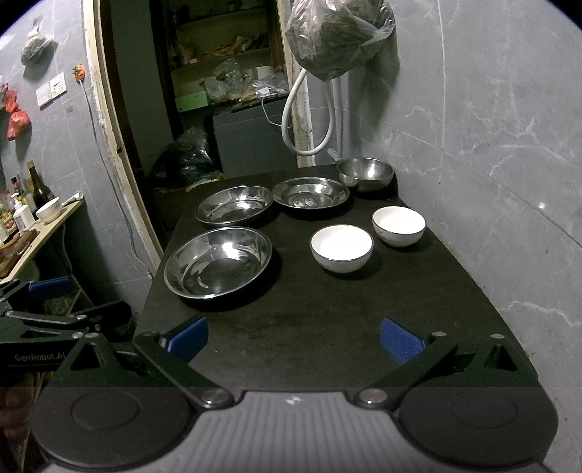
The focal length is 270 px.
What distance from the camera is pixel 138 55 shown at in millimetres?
1273

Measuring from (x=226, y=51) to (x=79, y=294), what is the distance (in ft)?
6.168

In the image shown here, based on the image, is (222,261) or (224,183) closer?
(222,261)

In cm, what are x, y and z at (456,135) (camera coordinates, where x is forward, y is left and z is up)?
(30.9, -22.9, 16.9)

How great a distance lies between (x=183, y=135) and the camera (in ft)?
5.667

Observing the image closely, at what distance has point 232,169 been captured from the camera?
1.326m

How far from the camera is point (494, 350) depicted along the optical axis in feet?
0.224

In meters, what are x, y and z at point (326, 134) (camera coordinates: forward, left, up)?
(0.840, -0.104, 0.400)

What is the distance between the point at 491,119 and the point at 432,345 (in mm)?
308

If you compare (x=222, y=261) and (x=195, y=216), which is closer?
(x=222, y=261)

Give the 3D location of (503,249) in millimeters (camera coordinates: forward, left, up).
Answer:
(261, -257, 6)

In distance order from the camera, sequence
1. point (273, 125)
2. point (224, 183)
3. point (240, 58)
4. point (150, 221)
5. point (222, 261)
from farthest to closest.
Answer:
point (240, 58), point (273, 125), point (150, 221), point (224, 183), point (222, 261)

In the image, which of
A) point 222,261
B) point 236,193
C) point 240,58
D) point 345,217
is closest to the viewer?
point 222,261

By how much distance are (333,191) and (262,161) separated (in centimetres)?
86.9

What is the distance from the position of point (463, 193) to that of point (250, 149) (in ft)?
3.738

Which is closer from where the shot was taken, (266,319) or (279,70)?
(266,319)

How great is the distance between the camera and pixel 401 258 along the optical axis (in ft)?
1.266

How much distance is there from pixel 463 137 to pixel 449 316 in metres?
0.241

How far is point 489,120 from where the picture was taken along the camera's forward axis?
0.770 ft

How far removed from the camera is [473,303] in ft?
0.974

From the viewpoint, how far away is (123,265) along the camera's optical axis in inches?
43.66

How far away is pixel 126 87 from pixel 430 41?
1865 millimetres

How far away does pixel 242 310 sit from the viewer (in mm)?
340
